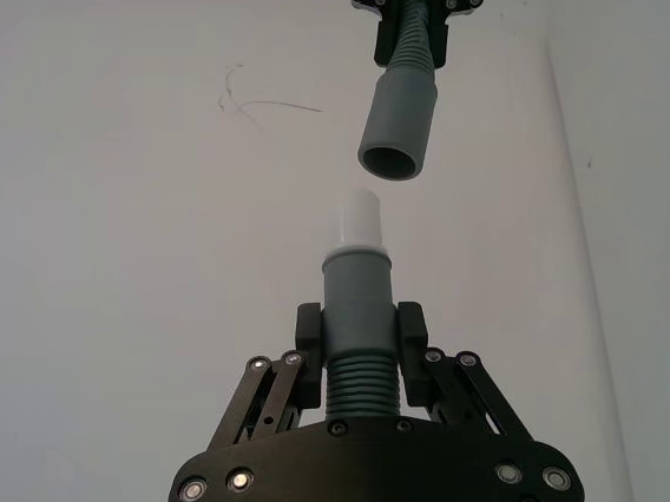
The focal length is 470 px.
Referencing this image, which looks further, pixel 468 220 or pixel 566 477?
pixel 468 220

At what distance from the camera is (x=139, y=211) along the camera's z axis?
50.9 centimetres

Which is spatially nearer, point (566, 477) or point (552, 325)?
point (566, 477)

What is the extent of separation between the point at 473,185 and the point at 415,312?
41.5 cm

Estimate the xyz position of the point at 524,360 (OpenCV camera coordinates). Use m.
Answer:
(0.188, 0.108, 0.452)

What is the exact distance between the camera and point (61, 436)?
0.410 m

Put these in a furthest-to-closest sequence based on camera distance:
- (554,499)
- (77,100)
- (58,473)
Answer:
(77,100), (58,473), (554,499)

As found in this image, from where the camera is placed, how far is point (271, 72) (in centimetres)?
60.1

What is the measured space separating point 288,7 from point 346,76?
0.144m

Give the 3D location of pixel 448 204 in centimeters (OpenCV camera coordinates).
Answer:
(13.1, -5.3, 53.1)

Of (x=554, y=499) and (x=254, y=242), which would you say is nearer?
(x=554, y=499)

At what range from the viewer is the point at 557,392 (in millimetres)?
430

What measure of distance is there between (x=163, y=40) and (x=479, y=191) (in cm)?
44.9

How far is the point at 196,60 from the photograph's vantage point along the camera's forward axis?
60.4 cm

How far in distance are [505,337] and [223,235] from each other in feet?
1.028

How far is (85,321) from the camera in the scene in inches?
18.22

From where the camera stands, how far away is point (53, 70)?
0.587 m

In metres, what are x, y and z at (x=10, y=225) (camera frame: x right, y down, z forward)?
(-0.344, -0.027, 0.496)

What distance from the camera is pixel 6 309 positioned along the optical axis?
46.1 cm

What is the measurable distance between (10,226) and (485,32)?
25.16 inches

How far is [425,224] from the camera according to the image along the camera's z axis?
51.8 cm

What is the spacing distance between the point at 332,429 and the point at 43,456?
400 millimetres

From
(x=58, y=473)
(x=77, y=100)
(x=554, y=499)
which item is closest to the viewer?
(x=554, y=499)
